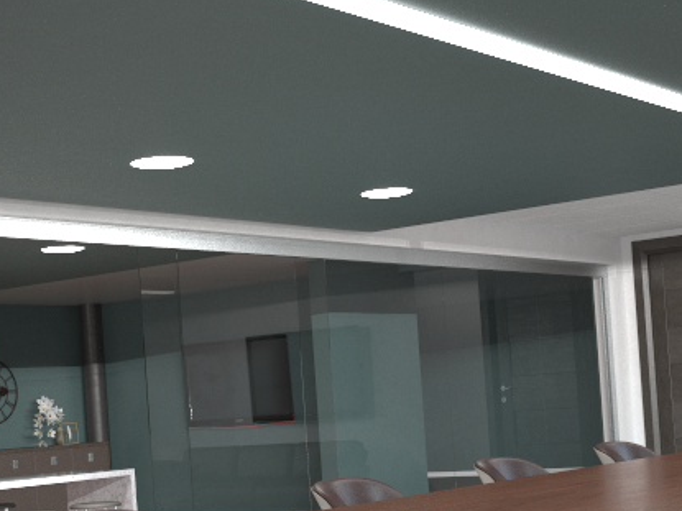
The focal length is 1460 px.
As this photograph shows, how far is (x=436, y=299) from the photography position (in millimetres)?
9445

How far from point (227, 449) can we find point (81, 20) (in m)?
4.21

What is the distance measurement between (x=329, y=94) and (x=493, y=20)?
902 mm

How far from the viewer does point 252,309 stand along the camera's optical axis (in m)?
7.91

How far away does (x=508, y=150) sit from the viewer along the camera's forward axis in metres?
6.15

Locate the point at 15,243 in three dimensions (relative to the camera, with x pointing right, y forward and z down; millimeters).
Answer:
(-1799, 8043, -62)

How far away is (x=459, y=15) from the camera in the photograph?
396cm

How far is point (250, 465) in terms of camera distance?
7.74 meters

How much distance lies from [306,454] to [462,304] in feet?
6.57

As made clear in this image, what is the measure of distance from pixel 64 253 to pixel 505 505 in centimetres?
509

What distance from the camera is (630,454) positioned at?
22.7ft

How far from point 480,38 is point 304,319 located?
14.0 feet

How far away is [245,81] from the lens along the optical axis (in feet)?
14.9

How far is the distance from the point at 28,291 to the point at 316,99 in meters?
8.57

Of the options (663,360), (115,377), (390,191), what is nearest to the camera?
(390,191)

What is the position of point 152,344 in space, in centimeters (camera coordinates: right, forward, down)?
(-95, 726, 44)

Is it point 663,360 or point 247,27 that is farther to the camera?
point 663,360

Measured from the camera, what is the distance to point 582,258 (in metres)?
11.0

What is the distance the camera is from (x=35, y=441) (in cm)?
1418

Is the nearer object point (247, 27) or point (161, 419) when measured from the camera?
point (247, 27)

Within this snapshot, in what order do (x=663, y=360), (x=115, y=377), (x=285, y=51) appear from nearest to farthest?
(x=285, y=51) → (x=663, y=360) → (x=115, y=377)

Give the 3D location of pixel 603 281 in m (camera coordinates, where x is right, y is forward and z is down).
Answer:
(2.04, 11.41, 0.21)
